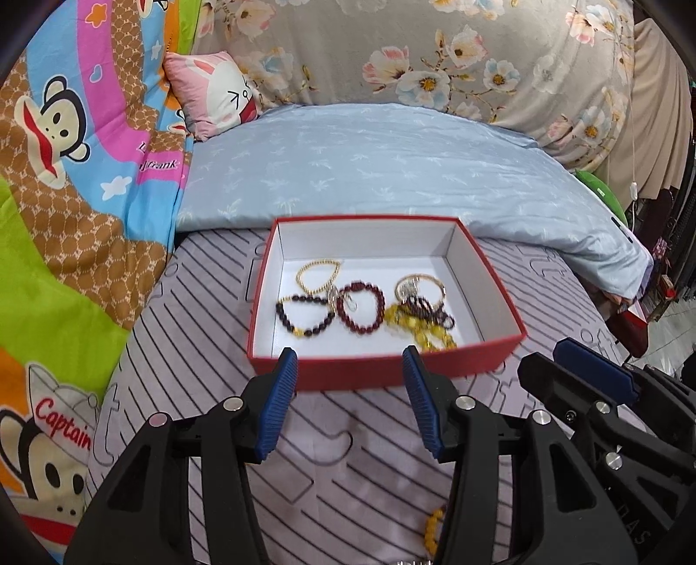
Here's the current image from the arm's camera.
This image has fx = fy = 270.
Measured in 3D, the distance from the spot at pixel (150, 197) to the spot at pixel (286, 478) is 451 mm.
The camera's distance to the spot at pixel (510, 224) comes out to 377 mm.
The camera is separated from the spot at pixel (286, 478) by 164 mm.
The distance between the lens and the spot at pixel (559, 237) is 379 mm.
